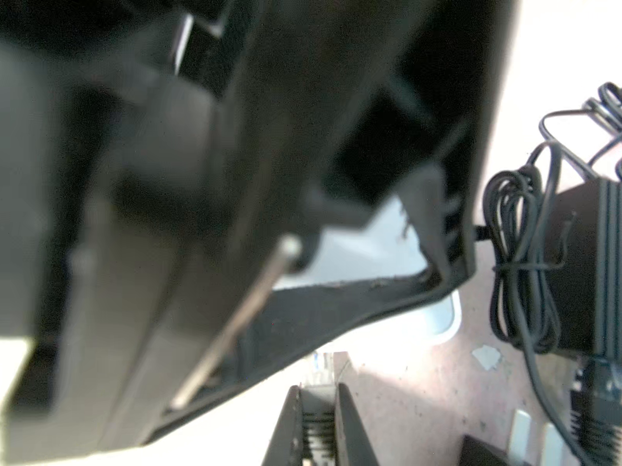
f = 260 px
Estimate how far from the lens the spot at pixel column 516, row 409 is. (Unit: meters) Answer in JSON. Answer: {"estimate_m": 0.10}
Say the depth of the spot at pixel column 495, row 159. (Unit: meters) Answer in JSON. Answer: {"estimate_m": 0.13}
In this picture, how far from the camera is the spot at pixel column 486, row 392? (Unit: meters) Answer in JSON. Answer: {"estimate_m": 0.10}
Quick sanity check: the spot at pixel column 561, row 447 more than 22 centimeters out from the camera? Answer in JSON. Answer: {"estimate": false}
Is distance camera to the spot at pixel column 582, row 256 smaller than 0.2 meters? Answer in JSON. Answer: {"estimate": true}
